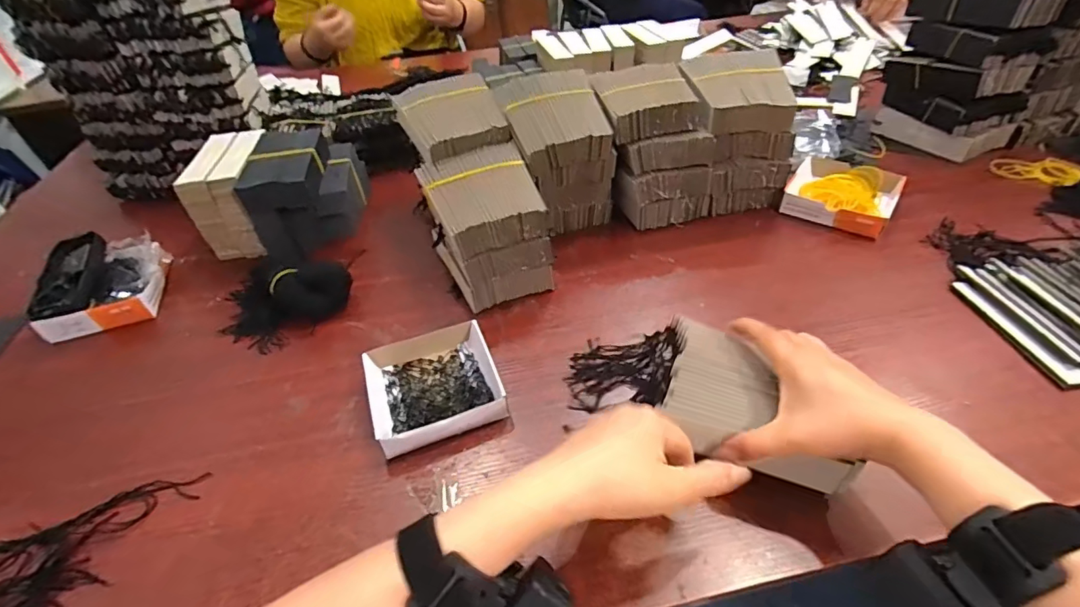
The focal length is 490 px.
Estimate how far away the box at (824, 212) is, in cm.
59.9
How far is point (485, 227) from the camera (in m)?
0.453
